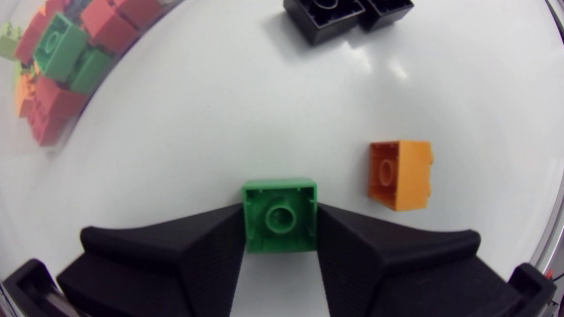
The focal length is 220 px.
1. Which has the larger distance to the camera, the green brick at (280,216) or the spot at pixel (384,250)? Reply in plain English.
Between the spot at pixel (384,250) and the green brick at (280,216), the one that lies farther from the camera is the green brick at (280,216).
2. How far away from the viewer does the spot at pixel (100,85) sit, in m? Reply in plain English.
From the lens, the spot at pixel (100,85) is about 0.109 m away.
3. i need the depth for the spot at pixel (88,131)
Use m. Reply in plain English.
Measured from the camera, the spot at pixel (88,131) is 0.111 m away.
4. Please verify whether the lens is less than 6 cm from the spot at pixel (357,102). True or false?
false
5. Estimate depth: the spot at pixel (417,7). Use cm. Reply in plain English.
The z-distance from the camera to the spot at pixel (417,7) is 11.5 cm.
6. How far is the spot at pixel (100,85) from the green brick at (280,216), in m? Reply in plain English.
The estimated distance from the green brick at (280,216) to the spot at pixel (100,85) is 0.142 m.
